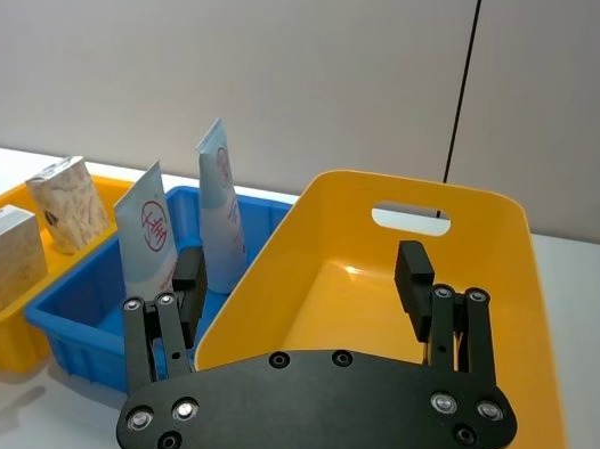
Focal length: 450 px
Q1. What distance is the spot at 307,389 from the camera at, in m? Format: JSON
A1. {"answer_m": 0.11}

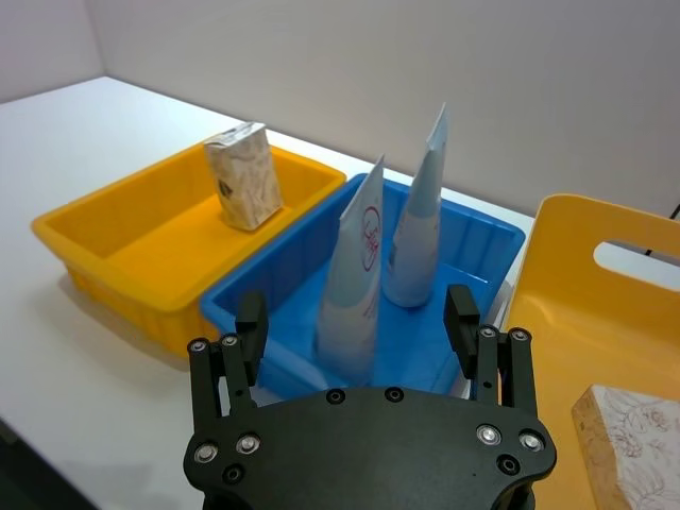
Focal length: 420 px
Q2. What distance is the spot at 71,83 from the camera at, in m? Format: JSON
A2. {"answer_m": 0.78}

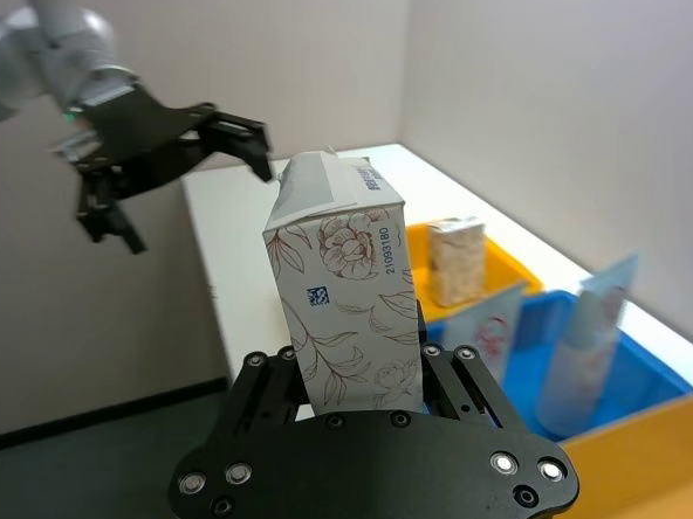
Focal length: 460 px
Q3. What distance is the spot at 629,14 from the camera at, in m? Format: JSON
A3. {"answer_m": 0.47}

